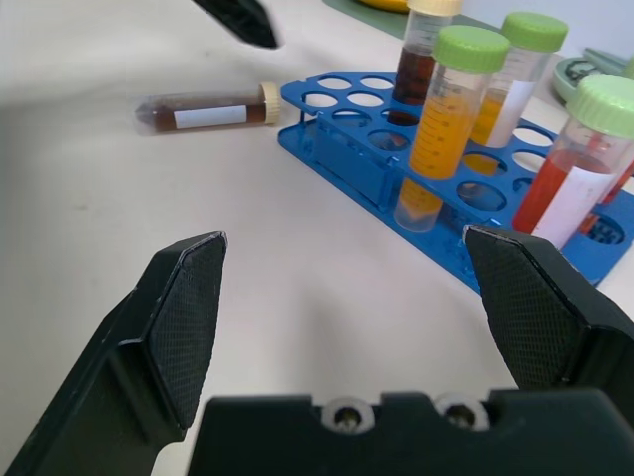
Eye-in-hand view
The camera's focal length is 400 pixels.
| camera-to-point (486,247) distance | 93 mm |
| camera-to-point (135,414) distance | 62 mm |
| camera range to point (560,209) | 176 mm |
| farther object (point (164,188) | point (337,350)) | Point (164,188) |
| point (103,200) vs point (384,99) farther | Point (384,99) |
